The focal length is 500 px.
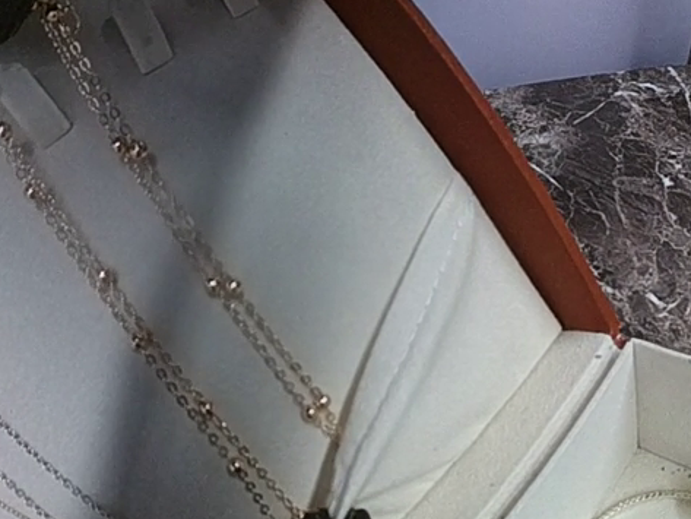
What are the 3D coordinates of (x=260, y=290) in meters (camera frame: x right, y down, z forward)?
(-0.017, 0.006, 0.100)

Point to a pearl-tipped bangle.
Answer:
(644,512)

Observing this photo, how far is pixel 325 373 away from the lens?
104 mm

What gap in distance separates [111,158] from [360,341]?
6.3 centimetres

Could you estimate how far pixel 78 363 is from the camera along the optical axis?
0.08m

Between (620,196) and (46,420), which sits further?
(620,196)

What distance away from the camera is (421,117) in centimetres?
11.5

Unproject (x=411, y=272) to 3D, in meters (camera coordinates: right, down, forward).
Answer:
(0.015, 0.003, 0.112)

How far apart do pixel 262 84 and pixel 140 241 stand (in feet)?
0.14

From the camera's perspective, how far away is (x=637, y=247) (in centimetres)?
22.4

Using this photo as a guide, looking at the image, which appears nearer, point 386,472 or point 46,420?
point 46,420

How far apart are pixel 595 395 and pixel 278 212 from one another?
3.45 inches

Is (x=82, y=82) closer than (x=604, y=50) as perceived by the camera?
Yes

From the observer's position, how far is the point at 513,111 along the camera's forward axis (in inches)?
13.93

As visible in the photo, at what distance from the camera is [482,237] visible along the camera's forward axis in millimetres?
120

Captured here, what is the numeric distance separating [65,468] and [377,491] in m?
0.07

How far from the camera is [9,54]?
0.252 ft

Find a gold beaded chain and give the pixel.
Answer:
(105, 277)

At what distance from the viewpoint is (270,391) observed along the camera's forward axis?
10.0 cm
